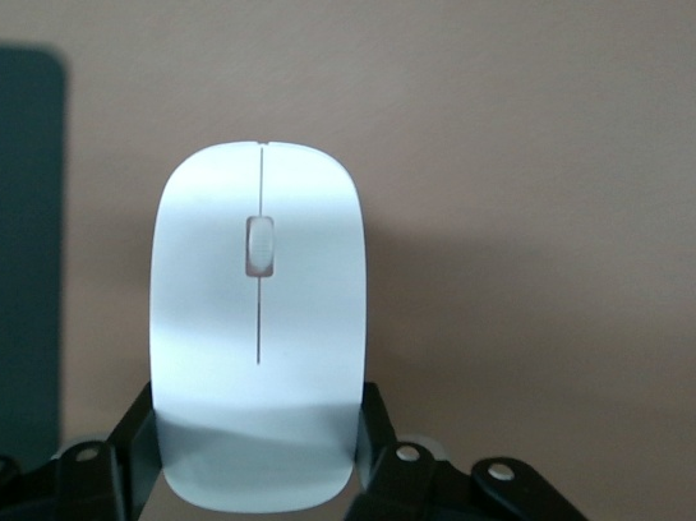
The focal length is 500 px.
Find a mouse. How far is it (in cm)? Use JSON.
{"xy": [257, 328], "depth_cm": 13.1}
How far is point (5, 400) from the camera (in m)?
0.222
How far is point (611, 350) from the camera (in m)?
0.214
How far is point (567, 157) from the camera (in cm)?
20.5
